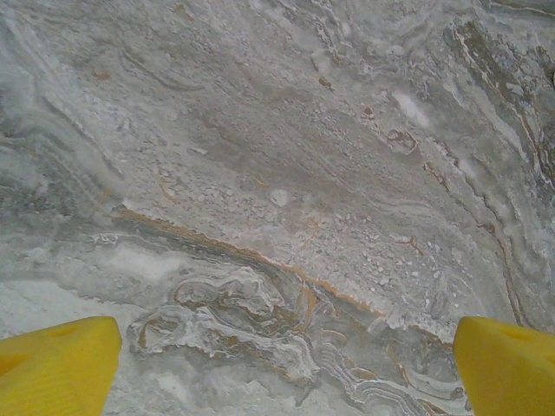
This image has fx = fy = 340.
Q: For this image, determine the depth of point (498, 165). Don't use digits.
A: Twenty-five centimetres
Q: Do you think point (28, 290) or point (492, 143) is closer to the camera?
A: Point (28, 290)
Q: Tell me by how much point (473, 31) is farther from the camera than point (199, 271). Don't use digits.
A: Seven centimetres
